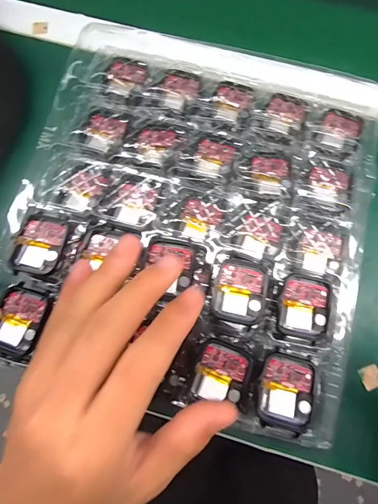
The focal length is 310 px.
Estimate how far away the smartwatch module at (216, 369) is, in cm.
21.1
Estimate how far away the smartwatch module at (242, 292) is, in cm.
22.3
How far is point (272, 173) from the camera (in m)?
0.250
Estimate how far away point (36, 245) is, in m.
0.227
